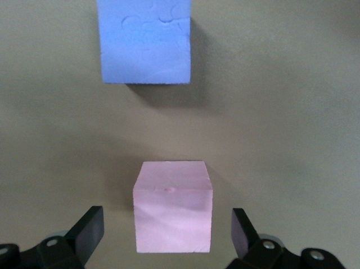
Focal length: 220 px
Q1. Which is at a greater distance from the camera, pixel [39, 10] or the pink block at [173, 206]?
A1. pixel [39, 10]

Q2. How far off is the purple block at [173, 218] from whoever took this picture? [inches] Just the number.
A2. 6.3

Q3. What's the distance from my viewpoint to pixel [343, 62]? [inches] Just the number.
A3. 7.8

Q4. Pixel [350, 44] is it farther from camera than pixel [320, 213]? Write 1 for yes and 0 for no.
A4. 0

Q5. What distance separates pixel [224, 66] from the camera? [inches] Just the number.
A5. 7.8

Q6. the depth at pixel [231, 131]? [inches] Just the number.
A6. 8.4

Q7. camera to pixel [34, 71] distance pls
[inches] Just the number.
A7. 7.7

